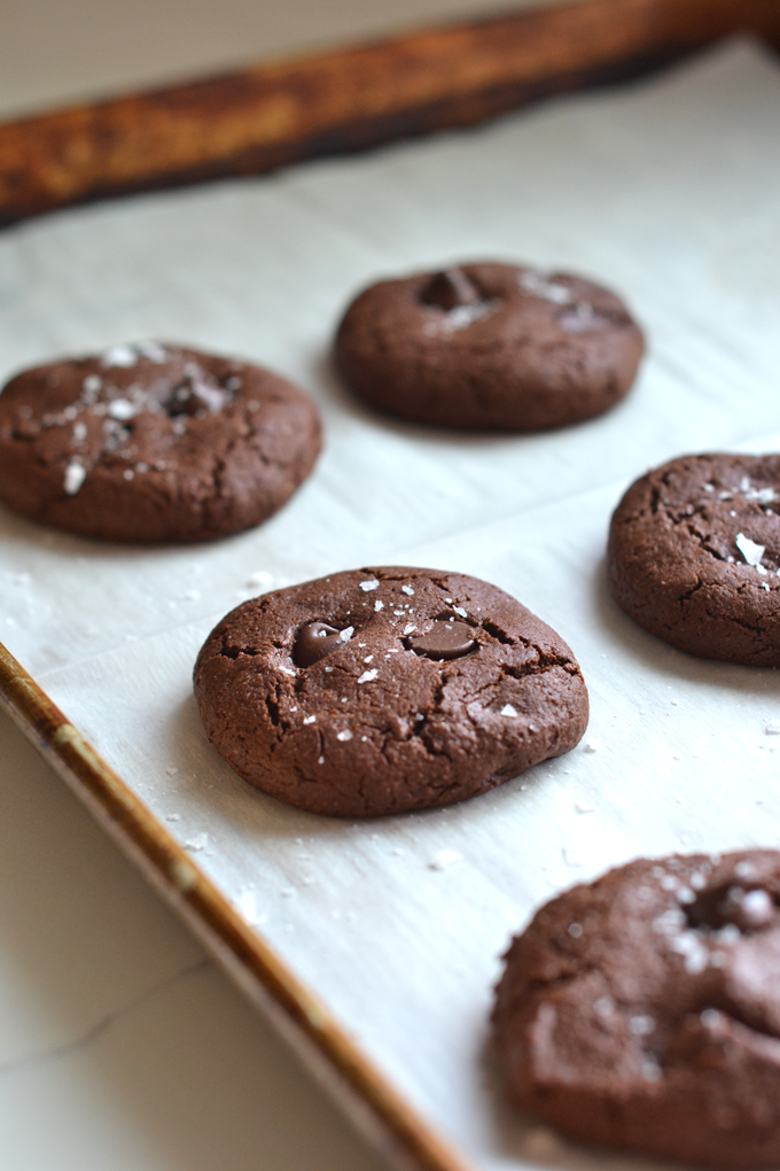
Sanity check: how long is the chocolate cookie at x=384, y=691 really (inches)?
2.5 inches

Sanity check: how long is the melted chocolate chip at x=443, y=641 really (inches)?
0.4 inches

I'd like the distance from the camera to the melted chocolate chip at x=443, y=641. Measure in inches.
11.1 inches

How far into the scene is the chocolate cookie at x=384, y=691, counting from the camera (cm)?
27.2 centimeters

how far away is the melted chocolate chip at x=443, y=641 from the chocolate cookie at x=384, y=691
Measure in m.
0.015 meters

